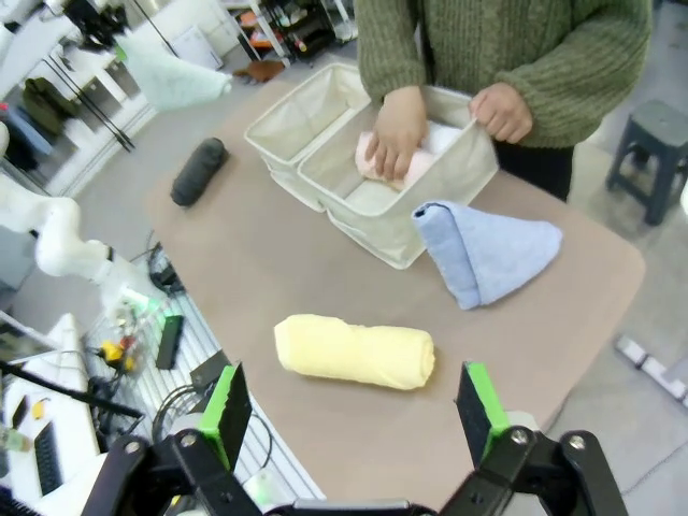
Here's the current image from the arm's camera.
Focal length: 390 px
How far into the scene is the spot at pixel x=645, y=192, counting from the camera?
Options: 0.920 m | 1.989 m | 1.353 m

1.353 m

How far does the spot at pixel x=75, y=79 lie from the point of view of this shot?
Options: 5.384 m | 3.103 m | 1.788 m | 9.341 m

3.103 m

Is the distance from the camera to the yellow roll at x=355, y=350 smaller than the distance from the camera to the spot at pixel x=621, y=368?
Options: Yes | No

Yes

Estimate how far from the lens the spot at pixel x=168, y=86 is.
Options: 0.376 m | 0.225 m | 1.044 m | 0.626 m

0.626 m

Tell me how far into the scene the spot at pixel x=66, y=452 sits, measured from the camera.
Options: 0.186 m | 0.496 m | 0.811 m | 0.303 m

0.811 m

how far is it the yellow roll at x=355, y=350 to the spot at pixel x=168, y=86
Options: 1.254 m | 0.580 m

0.580 m

